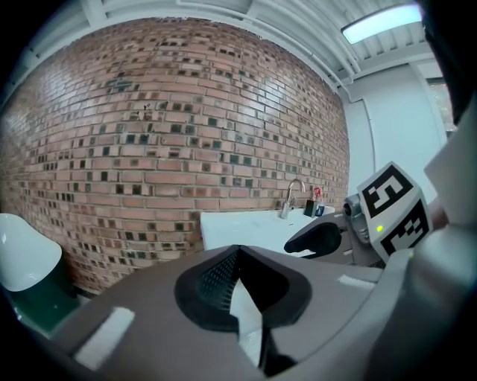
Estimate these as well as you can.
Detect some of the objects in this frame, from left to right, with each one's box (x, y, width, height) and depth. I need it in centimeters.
1. white sink: [200, 208, 117, 49], 52.9 cm
2. chrome faucet: [279, 179, 27, 41], 66.3 cm

